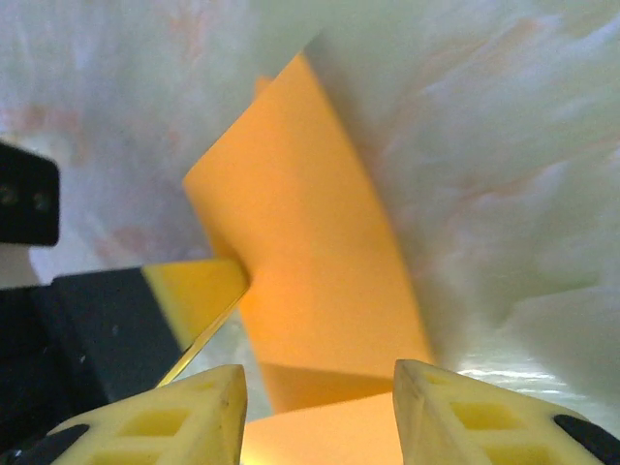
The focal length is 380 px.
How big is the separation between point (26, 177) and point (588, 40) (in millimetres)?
202

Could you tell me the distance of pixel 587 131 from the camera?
3.13 inches

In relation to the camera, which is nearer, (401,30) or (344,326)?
(401,30)

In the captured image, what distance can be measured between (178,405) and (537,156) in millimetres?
94

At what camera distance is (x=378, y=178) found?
115mm

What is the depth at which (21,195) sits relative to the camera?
0.16 meters

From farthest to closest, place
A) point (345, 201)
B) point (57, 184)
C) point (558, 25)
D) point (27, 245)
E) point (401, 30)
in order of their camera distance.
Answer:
point (57, 184), point (27, 245), point (345, 201), point (401, 30), point (558, 25)

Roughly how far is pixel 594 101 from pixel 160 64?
171 millimetres

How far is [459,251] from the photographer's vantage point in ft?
0.34

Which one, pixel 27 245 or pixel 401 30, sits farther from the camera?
pixel 27 245

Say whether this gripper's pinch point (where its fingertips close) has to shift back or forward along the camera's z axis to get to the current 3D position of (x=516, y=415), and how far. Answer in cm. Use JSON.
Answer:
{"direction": "back", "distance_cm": 2.8}

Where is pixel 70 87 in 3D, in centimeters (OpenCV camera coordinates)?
(-16.2, -9.7, 24.9)

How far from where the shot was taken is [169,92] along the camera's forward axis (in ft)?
0.58

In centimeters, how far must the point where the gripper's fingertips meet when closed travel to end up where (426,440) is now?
3.1

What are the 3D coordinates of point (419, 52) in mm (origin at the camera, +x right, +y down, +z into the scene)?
(28, -47, 98)

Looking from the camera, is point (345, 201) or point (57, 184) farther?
point (57, 184)

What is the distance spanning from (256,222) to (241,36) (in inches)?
2.75

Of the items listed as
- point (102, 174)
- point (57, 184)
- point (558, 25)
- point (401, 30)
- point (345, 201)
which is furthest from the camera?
point (102, 174)

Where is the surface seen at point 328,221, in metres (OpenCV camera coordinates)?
(0.006, -0.004, 0.130)

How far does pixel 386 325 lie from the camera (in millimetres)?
124

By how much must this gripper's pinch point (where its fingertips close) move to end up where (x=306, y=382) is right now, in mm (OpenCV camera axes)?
(-4, 25, 62)

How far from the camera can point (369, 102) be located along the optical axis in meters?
0.11

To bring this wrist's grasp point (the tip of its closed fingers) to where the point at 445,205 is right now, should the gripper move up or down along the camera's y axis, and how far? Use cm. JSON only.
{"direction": "up", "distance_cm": 4.4}

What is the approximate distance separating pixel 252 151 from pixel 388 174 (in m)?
0.06

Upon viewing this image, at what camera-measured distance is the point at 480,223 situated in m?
0.10

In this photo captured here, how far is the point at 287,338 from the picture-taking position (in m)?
0.16
